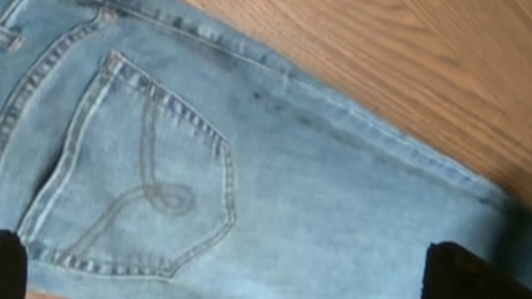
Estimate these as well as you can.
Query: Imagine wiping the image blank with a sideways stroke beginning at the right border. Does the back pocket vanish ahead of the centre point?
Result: No
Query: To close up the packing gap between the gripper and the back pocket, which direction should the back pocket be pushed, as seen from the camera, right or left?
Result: Right
